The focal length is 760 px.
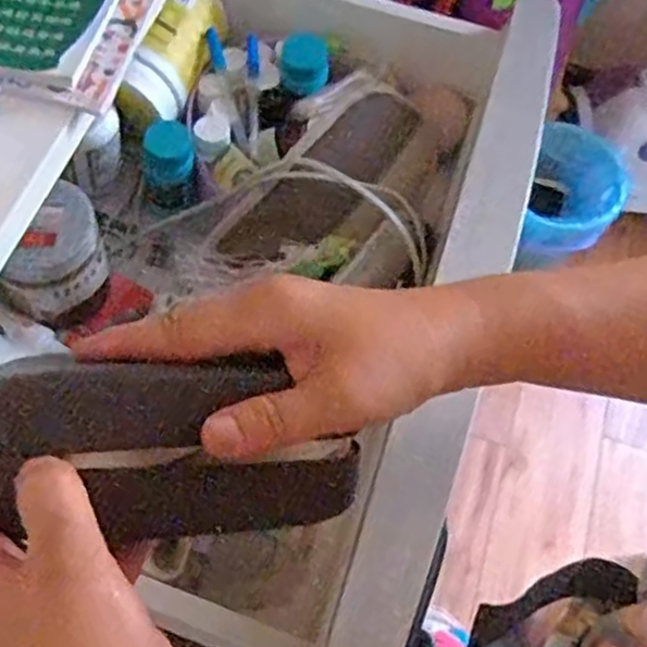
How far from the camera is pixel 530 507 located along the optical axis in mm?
1396

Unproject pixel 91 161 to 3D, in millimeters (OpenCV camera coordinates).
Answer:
(-188, -131, 607)

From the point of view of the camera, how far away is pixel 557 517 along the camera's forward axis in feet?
4.57

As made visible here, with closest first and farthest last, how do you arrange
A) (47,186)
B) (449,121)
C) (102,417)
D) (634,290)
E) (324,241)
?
(102,417)
(634,290)
(47,186)
(324,241)
(449,121)

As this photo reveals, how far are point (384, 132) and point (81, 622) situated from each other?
1.525 feet

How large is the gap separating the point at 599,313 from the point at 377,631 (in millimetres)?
193

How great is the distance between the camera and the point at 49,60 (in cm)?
48.4

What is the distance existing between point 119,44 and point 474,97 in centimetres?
33.5

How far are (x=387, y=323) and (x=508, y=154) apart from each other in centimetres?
117.4

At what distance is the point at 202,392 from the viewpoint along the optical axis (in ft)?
0.97

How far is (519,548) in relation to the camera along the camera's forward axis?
1.39 m

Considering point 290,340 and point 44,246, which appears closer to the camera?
point 290,340

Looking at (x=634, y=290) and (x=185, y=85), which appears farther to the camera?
(x=185, y=85)

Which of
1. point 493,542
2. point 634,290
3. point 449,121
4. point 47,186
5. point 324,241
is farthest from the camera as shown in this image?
point 493,542

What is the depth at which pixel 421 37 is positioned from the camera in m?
0.67

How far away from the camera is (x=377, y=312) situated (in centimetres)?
31.1

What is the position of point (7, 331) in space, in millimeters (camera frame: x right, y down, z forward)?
(-234, 6, 545)

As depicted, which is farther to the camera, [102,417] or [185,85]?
[185,85]

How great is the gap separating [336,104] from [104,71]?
0.22m

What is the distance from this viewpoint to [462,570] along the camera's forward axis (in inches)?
54.03

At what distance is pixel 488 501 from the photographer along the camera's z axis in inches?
55.08

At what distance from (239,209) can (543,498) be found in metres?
1.01

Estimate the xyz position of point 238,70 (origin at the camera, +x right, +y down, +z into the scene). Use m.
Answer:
(-0.074, -0.219, 0.660)
